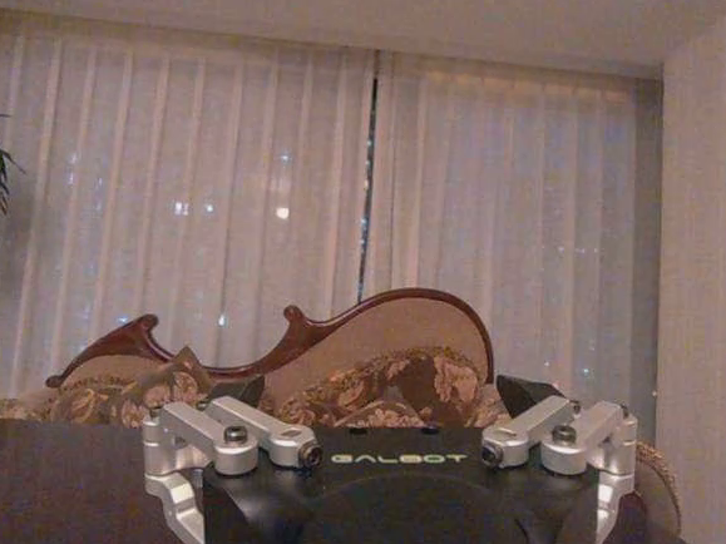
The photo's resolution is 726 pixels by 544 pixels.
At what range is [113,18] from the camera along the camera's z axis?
242.7 cm

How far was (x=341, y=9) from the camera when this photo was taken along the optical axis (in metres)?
2.19

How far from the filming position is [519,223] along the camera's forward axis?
2.74 metres

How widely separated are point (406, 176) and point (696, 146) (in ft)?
4.38

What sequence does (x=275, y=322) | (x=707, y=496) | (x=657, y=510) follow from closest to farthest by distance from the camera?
1. (x=657, y=510)
2. (x=707, y=496)
3. (x=275, y=322)

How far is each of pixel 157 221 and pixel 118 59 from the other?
912 millimetres

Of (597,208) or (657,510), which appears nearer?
(657,510)

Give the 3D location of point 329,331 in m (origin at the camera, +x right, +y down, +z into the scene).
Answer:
(-0.137, 0.242, 1.996)

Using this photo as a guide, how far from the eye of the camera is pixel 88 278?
2.51 metres

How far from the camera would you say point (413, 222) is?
2.69 m

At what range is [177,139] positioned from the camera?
2.60 meters

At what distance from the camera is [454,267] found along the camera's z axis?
2.69 meters

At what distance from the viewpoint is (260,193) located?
8.562 feet

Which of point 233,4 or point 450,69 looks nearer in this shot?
point 233,4

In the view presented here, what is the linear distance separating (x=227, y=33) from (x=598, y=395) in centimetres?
275.2

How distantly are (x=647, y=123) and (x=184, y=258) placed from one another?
2730 millimetres

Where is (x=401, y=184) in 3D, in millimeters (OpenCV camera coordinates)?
(214, -480, 2705)

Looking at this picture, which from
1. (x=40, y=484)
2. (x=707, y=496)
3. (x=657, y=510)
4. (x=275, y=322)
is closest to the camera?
(x=40, y=484)

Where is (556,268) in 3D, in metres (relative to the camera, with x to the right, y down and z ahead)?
(1.073, -0.018, 2.730)

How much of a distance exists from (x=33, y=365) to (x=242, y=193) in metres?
1.38

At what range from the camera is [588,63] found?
2500 millimetres

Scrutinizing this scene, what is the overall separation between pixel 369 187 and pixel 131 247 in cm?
130.0
